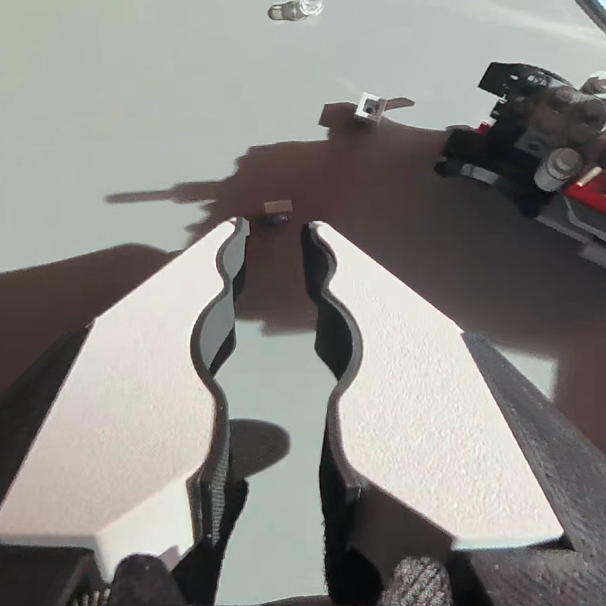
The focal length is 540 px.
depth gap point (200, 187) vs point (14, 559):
11 centimetres
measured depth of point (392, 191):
17 centimetres
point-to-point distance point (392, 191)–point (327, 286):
7 centimetres
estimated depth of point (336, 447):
8 centimetres
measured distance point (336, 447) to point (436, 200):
11 centimetres
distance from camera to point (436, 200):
17 centimetres
